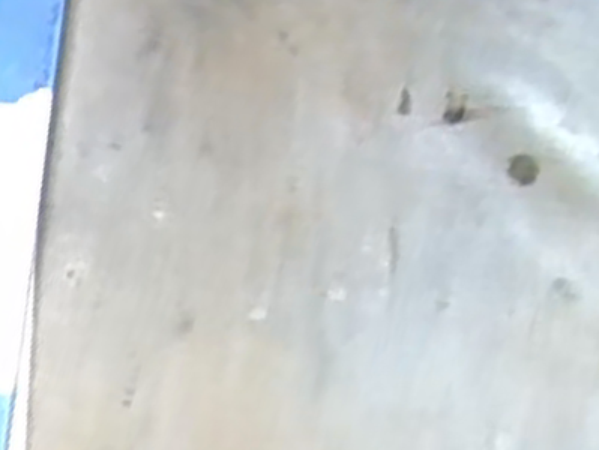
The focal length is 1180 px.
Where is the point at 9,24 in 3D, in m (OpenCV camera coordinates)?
(-0.139, -0.096, 0.554)

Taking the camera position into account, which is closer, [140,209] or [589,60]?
[140,209]

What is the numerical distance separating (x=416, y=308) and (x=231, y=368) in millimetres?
83

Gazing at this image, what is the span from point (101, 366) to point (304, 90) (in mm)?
168

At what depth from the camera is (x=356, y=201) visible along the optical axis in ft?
1.757

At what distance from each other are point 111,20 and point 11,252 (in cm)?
14.1

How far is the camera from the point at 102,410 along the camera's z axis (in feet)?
1.565

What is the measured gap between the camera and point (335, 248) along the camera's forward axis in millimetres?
520

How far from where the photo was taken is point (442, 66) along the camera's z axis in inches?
22.49

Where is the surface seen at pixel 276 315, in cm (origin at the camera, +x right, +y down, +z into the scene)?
(-1.0, 3.8, 50.5)

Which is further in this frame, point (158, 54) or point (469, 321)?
point (158, 54)

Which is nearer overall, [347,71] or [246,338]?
[246,338]

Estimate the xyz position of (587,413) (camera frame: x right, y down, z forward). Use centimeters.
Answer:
(11.6, 7.5, 49.3)

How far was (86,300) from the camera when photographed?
49.8cm

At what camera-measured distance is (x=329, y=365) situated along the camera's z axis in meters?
0.496

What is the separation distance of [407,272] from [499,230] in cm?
4.6

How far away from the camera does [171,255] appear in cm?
51.7

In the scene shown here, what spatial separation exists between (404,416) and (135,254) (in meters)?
0.134

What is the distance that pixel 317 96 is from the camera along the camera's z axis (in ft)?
1.842

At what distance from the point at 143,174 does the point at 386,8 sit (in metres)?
0.156

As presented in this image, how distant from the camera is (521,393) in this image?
0.494 meters
